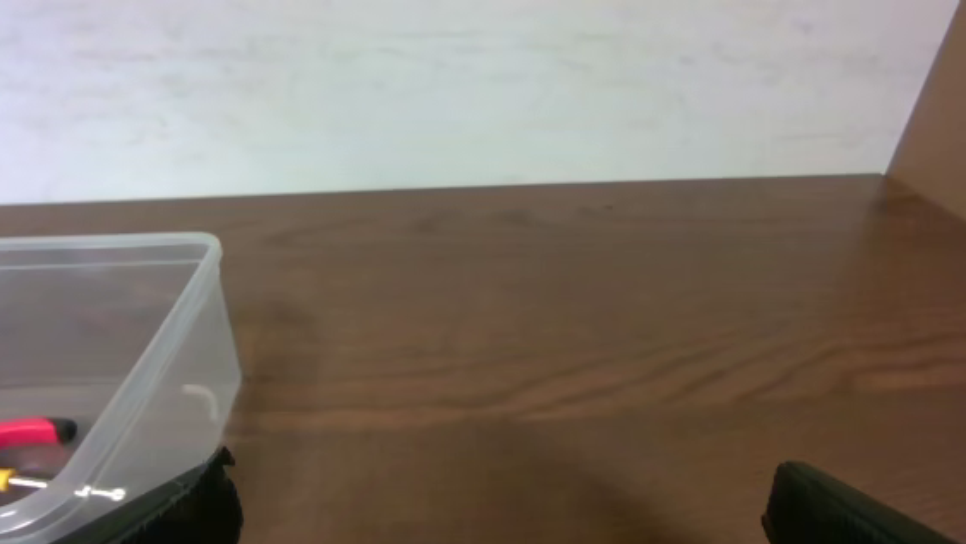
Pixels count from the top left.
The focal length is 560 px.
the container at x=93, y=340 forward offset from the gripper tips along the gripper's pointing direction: 0.225 m
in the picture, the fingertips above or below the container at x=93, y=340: Below
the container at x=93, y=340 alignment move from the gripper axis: Left: 0.249 m, then down: 0.088 m
